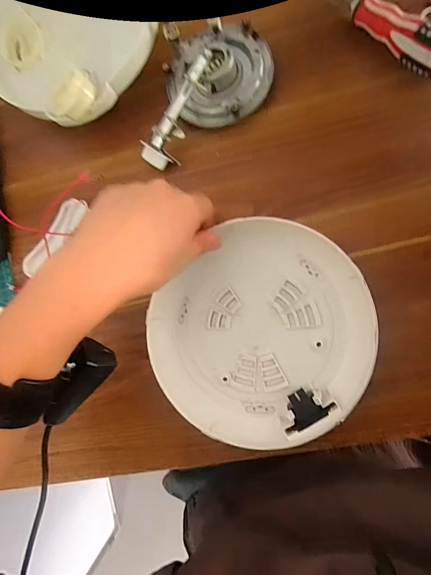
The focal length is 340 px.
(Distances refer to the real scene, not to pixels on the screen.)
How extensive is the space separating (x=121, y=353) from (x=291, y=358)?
17.9 centimetres

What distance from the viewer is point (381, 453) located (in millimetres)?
358

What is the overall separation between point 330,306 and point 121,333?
21.7 cm

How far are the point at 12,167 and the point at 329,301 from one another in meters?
0.393

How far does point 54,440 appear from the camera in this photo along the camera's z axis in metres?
0.369

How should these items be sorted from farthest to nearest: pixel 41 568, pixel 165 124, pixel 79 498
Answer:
pixel 79 498
pixel 41 568
pixel 165 124

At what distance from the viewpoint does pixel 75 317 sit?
0.219m

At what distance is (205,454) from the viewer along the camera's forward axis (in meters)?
0.345

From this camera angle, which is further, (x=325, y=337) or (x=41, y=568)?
(x=41, y=568)

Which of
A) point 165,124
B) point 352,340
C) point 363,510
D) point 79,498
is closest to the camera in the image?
point 363,510

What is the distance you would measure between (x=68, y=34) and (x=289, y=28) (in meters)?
0.235

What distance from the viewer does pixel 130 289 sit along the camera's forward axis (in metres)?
0.238

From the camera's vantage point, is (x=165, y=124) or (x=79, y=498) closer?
(x=165, y=124)

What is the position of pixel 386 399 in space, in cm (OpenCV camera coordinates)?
(16.1, 10.5, 32.4)

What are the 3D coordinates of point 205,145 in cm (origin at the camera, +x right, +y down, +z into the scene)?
(-1.1, -15.2, 36.9)

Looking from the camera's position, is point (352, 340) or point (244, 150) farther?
point (244, 150)

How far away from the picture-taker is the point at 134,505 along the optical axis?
1.067m

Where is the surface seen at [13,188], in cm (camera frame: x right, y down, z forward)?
(-23.4, -11.5, 40.0)

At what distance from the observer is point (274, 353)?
0.331 m

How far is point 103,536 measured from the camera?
1.075m

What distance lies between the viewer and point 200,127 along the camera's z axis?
0.369 m

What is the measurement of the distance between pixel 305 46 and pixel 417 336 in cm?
31.1

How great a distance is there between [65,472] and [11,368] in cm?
22.5
